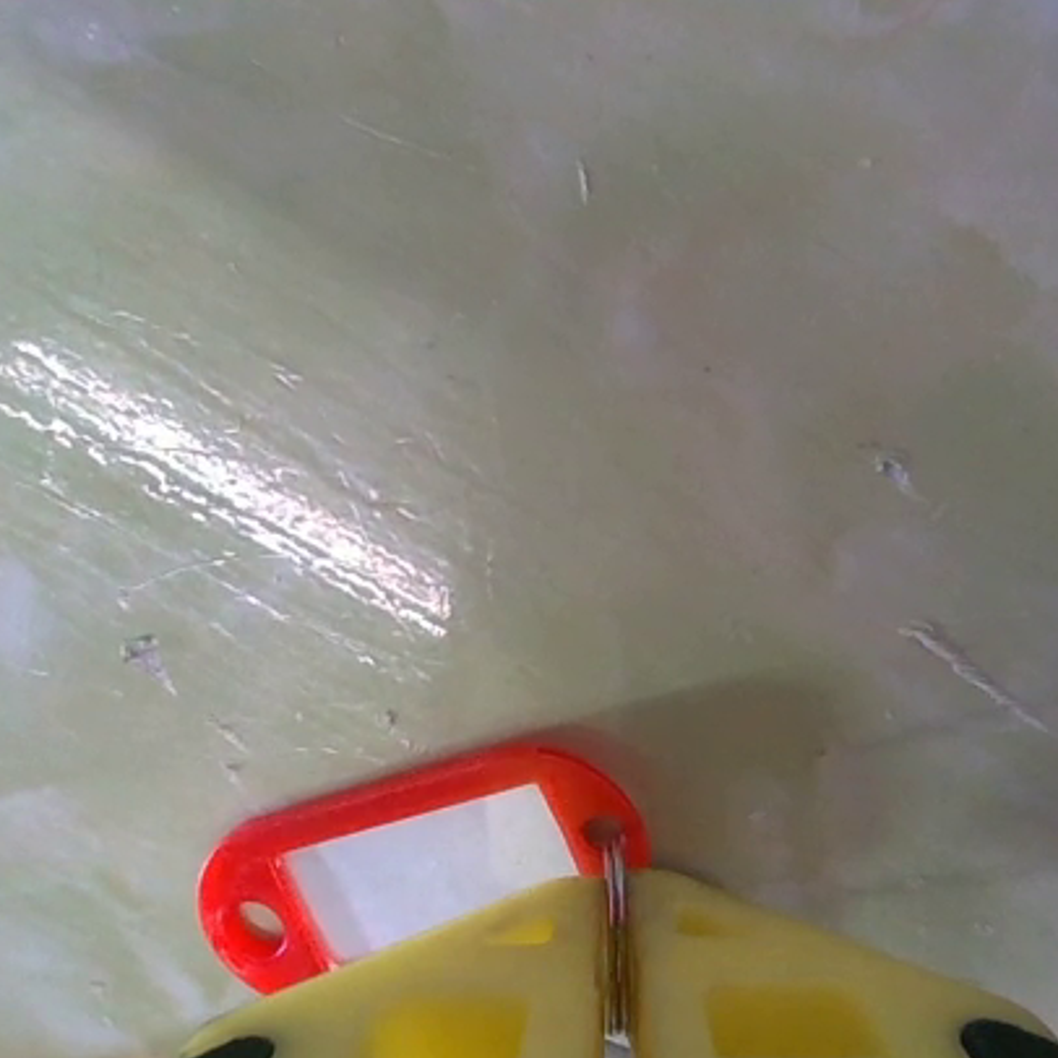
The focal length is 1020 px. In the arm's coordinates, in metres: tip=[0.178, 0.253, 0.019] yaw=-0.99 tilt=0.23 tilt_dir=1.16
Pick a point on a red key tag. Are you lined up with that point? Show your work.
Red key tag: at (337, 876)
Where the gripper would land: (624, 872)
Error right in the image ≈ -0.030 m
Error up in the image ≈ -0.003 m
Image right, in the arm's axes = (cos(yaw), sin(yaw)) = (cos(-0.99), sin(-0.99)) = (0.549, -0.836)
Image up, in the arm's axes = (-sin(yaw), cos(yaw)) = (0.836, 0.549)
Move = error right × image right + error up × image up = -0.030 × (0.549, -0.836) + (-0.003) × (0.836, 0.549) = (-0.019, 0.023) m
Target = tip + move = (0.178, 0.253) + (-0.019, 0.023) = (0.159, 0.276) m
Distance to move = √((-0.019)² + 0.023²) = 0.030 m
Lined up (within 0.02 m)? 0.030 ≥ 0.02, so no
